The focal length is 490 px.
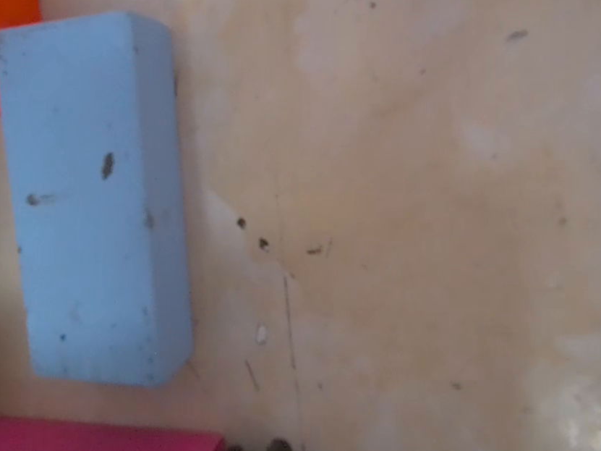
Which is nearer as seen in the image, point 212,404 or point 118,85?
point 118,85

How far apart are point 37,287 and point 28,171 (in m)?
0.020

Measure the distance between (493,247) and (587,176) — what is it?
1.7cm

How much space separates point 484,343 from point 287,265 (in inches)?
1.39

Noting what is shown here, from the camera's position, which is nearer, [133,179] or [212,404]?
[133,179]

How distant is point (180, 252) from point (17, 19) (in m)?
0.052

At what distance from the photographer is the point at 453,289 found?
0.086m

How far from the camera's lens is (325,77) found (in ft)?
0.276

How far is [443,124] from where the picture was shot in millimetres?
82

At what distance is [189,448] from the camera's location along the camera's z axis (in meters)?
0.097

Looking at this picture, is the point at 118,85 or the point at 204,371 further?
the point at 204,371

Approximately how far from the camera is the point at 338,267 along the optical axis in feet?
0.293

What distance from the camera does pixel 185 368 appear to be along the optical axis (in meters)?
0.099

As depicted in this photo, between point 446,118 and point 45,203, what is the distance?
2.77 inches

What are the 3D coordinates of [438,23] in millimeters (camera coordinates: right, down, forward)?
(22, -30, 79)

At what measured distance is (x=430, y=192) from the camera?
0.084 m

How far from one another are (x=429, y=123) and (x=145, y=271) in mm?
53

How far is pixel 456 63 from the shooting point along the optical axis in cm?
8.0

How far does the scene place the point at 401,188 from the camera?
3.35 inches

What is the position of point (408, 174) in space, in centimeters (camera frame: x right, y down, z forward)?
(1.8, -0.8, 8.4)

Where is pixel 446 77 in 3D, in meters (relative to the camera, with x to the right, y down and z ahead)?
(0.023, -0.022, 0.081)
